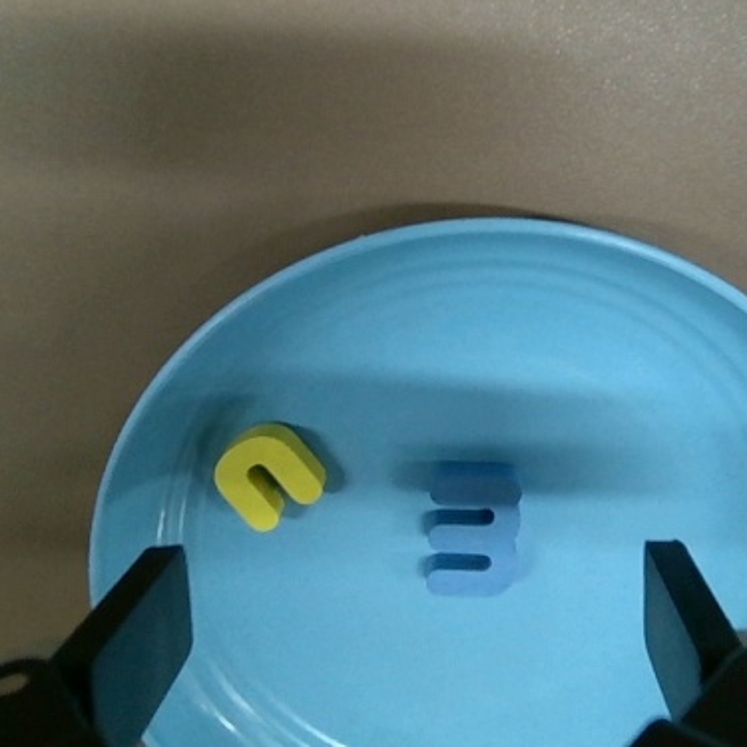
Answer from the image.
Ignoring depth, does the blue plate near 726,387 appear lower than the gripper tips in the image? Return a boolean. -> false
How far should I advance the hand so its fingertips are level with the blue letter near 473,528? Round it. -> approximately 0.04 m
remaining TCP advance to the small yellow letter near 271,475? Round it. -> approximately 0.04 m
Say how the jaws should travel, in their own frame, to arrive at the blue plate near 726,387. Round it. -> right 0.08 m, up 0.03 m, forward 0.03 m
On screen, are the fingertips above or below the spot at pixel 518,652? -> above
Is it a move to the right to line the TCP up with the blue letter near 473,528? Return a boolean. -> true
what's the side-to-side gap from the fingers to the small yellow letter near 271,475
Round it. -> left 0.04 m
